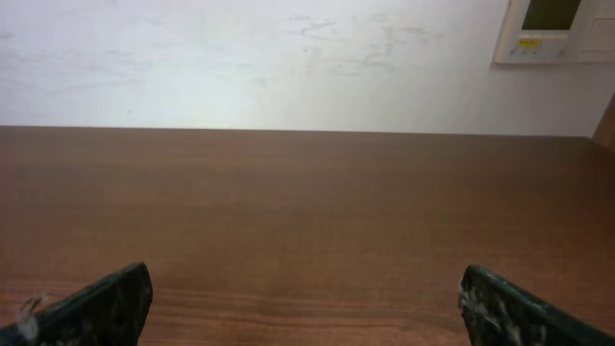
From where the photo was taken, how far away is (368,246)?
1.134 ft

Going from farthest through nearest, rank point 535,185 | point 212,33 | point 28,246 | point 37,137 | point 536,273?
point 37,137 → point 212,33 → point 535,185 → point 28,246 → point 536,273

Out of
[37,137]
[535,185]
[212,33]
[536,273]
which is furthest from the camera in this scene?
[37,137]

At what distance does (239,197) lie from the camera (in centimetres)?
42.3

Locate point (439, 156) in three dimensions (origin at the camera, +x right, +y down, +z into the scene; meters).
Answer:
(0.232, -0.027, 0.536)

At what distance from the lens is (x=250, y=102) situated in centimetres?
59.7

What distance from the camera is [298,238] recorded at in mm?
355

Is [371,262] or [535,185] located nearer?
[371,262]

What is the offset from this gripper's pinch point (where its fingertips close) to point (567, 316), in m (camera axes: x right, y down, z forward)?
(0.054, -0.005, -0.031)

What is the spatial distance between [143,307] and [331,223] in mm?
299

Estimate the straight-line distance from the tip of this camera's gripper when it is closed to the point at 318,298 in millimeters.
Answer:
210

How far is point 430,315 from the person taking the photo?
27.2 cm

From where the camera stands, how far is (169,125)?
62.2cm

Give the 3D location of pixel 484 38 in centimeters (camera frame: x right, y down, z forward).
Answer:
(31.1, -22.9, 53.4)

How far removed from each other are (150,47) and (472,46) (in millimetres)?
567

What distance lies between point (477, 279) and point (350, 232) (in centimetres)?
28.2

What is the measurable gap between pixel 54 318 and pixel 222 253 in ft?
0.925

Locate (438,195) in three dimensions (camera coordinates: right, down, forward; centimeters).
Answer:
(18.7, 3.3, 43.4)

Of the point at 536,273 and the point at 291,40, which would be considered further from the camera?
the point at 291,40

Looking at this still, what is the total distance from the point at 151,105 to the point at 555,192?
69.5 cm

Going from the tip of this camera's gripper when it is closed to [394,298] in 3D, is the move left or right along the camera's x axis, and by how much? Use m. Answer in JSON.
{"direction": "right", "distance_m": 0.083}

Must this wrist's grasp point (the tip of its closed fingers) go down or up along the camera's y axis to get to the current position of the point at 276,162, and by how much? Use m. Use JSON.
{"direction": "up", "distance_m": 0.049}

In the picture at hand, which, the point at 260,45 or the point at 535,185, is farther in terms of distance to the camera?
the point at 260,45

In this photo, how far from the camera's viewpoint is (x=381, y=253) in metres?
0.337

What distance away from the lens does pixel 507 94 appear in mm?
580

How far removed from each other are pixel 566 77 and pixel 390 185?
0.414 m

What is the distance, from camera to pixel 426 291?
11.58 inches
